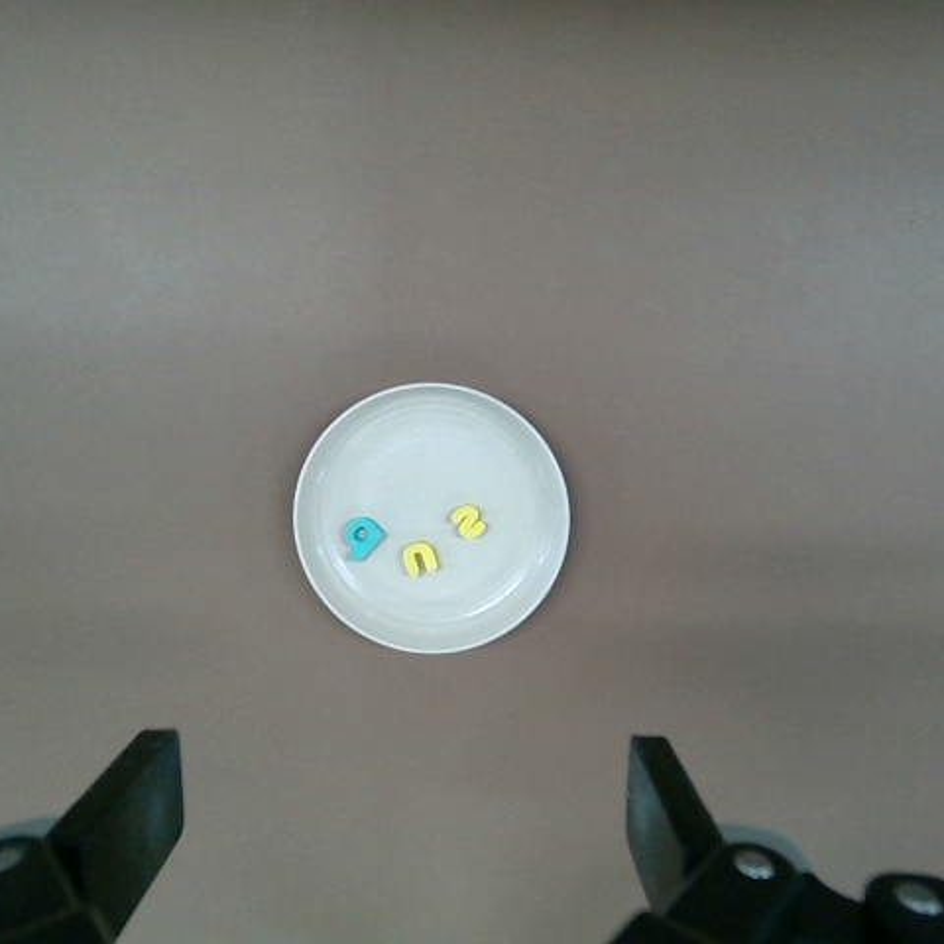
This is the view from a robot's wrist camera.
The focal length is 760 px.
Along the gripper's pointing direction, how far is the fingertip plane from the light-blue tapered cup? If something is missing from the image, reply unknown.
unknown

Does the round beige plate @ [516, 463] lie closer than 88 cm to the tips of the claw? If something is missing from the image, reply unknown.
Yes.

